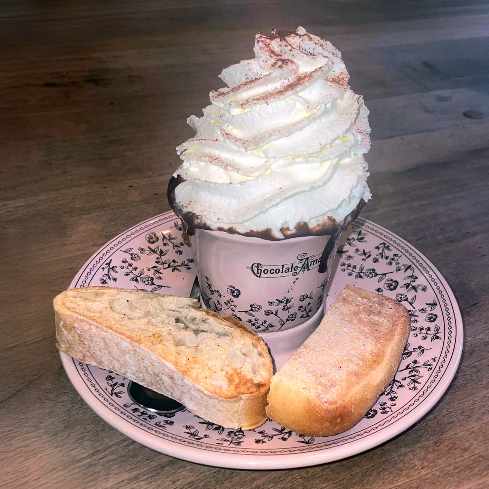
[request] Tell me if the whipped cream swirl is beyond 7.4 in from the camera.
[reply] yes
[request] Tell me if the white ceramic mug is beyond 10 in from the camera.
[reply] yes
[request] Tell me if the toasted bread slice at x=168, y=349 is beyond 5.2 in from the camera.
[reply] yes
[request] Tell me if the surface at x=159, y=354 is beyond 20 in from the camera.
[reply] no
